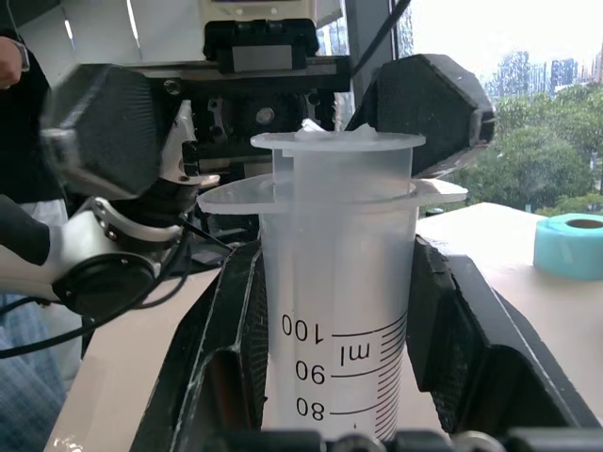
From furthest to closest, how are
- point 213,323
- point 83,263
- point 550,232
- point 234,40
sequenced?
1. point 550,232
2. point 83,263
3. point 234,40
4. point 213,323

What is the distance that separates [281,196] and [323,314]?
0.027 metres

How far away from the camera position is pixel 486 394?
6.1cm

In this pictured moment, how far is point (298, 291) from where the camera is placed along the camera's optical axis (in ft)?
0.261

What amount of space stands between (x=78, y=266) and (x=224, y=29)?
21.6 cm

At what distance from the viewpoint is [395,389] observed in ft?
0.307

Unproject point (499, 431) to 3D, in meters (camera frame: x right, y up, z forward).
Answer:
(0.034, -0.034, 0.060)

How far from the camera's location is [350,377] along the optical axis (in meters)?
0.083

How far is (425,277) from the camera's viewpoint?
0.076 meters

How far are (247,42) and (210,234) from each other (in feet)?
0.690

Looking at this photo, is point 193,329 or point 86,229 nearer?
point 193,329

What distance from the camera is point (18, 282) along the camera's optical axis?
0.263 m

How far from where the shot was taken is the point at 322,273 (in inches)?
2.99

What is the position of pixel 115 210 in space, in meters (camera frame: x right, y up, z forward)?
(-0.126, 0.011, 0.257)

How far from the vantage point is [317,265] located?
76mm

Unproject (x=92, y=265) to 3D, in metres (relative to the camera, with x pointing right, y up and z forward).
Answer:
(-0.144, -0.028, 0.262)

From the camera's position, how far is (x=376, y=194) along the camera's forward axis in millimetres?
73

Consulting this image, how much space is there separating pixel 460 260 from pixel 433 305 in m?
0.013

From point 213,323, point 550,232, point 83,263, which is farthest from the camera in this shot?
point 550,232

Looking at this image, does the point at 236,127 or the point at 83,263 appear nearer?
the point at 236,127

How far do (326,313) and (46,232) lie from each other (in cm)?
27.0

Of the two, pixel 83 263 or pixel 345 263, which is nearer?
pixel 345 263

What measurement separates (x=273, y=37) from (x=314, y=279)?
0.085 metres
